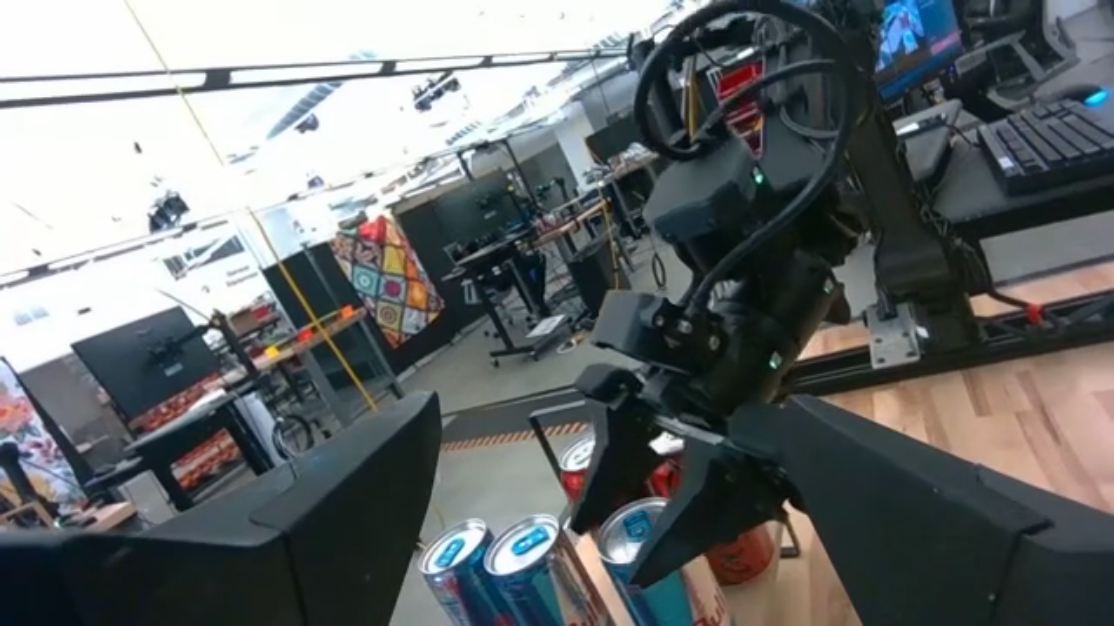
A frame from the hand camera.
For a narrow frame that holds only half the photo, left or right, which half should go in so the computer monitor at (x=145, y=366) is excluded? Answer: right
Which edge of the photo, left or right, is the computer monitor farther from? Answer: right
